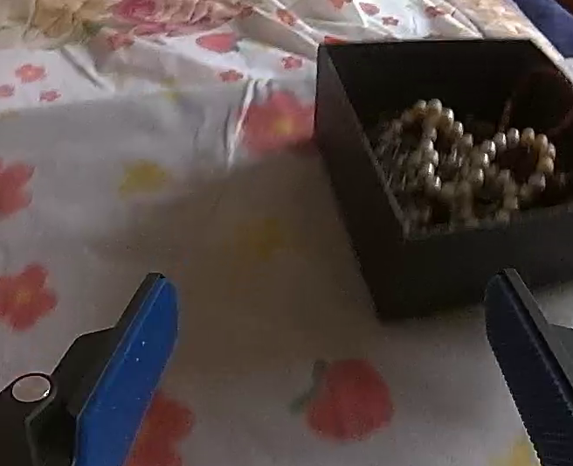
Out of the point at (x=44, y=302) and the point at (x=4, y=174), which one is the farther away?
point at (x=4, y=174)

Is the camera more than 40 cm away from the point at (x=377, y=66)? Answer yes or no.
no

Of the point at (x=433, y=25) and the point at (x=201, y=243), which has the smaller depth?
point at (x=201, y=243)

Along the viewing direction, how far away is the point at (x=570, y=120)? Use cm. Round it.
24

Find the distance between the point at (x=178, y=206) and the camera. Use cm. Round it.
26

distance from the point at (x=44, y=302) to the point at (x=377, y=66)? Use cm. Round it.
20

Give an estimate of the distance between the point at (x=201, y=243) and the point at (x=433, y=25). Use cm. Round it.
86

